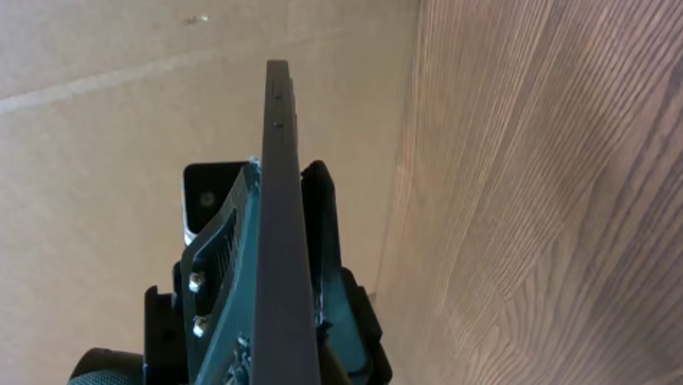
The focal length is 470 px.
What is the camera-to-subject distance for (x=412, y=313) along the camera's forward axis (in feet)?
2.713

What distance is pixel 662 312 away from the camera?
0.337 meters

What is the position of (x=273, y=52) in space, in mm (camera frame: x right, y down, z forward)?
(-70, -142, 471)

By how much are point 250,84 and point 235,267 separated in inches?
14.65

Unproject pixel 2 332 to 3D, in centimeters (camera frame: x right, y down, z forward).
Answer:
(-50.4, 20.8, 64.6)

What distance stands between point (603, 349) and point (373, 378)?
294 mm

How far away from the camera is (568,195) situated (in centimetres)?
38.4

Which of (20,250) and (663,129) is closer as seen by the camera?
(663,129)

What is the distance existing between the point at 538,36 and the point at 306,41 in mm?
219

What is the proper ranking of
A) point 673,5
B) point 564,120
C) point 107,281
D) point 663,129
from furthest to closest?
point 107,281
point 564,120
point 663,129
point 673,5

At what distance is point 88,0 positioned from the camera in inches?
14.32

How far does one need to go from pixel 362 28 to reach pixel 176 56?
192 mm

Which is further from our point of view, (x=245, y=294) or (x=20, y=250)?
(x=20, y=250)

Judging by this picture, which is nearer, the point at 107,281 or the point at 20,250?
the point at 20,250

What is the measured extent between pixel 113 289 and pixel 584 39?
647 millimetres

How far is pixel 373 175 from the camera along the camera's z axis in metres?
0.691

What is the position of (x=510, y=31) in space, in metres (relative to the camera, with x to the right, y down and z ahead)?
(0.134, -0.129, 0.385)

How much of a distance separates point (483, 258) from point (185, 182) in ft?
1.300

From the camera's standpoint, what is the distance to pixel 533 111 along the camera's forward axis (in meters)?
0.390

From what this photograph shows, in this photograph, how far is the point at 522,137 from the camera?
0.413 meters

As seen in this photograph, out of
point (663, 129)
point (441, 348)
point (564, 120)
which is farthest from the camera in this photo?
point (441, 348)

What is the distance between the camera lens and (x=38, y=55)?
38.0 centimetres

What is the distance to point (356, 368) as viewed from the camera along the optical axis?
17.8 centimetres
